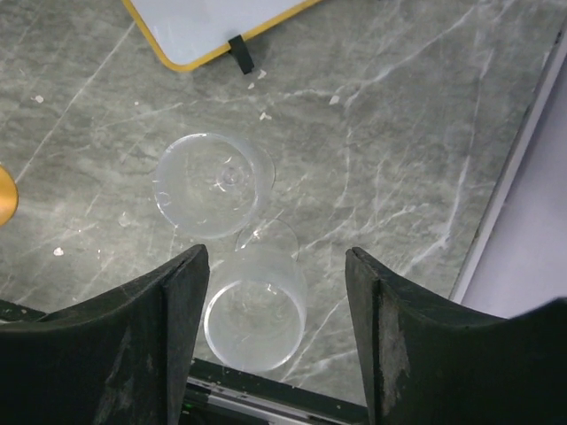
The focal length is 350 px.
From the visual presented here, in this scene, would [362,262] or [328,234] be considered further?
[328,234]

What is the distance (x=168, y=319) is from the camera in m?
0.10

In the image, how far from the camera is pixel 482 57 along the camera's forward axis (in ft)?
1.15

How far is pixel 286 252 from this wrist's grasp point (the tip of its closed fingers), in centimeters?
22.9

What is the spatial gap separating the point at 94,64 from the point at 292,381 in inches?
15.79

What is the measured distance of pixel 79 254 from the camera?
37.3 cm

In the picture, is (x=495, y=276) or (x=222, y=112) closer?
(x=222, y=112)

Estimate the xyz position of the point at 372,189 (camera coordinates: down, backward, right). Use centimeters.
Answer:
(-2.1, -36.9, 8.7)

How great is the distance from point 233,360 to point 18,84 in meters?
0.35

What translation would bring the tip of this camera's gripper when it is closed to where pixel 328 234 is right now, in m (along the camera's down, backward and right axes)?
(0.009, -0.226, 0.044)

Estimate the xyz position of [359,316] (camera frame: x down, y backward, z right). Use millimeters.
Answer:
(38, -124, 25)

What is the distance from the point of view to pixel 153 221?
36.9 centimetres

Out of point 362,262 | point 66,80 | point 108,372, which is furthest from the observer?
point 66,80

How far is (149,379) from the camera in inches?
3.29

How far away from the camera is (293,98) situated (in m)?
0.35

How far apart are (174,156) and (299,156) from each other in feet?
0.62

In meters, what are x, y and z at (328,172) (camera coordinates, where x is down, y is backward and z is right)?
(-0.040, -0.366, 0.040)

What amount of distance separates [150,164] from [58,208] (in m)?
0.11

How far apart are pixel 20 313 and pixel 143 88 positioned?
28.2 cm

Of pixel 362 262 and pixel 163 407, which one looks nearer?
pixel 163 407

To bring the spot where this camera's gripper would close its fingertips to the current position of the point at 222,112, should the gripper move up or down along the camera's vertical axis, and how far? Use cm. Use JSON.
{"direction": "up", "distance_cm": 11.7}

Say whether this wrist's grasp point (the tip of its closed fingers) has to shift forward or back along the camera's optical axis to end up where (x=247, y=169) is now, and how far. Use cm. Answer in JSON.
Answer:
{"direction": "forward", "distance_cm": 3.8}

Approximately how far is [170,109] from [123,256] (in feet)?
0.54

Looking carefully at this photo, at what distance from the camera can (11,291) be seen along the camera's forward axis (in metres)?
0.38

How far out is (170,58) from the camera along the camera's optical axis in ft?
1.02

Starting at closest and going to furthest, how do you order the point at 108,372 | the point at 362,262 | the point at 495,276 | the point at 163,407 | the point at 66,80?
the point at 108,372 < the point at 163,407 < the point at 362,262 < the point at 66,80 < the point at 495,276

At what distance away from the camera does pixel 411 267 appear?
38.3cm
